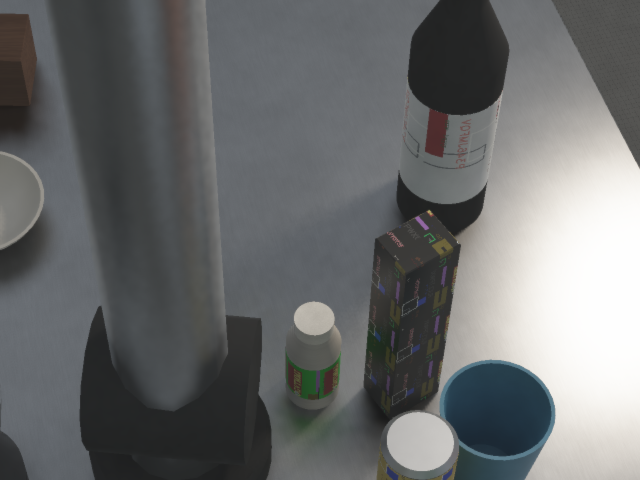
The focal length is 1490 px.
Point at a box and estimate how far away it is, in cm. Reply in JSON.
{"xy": [409, 312], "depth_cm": 105.0}
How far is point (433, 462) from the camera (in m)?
0.990
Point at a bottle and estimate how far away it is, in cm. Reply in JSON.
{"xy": [313, 357], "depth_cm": 111.1}
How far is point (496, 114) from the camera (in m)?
1.183
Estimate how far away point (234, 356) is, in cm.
101.2
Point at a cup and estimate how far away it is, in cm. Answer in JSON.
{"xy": [497, 419], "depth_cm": 112.2}
